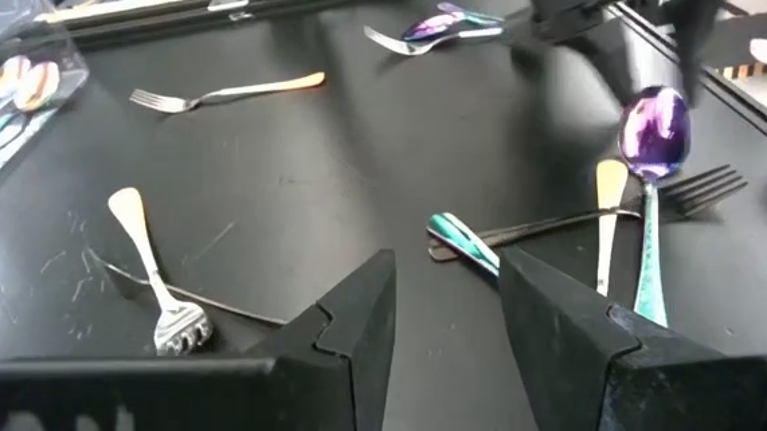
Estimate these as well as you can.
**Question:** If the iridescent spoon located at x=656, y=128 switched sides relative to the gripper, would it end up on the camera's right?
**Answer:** No

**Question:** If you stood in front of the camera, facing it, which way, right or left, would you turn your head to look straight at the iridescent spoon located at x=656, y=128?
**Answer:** Left

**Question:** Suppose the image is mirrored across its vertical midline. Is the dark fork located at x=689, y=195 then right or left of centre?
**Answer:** Left

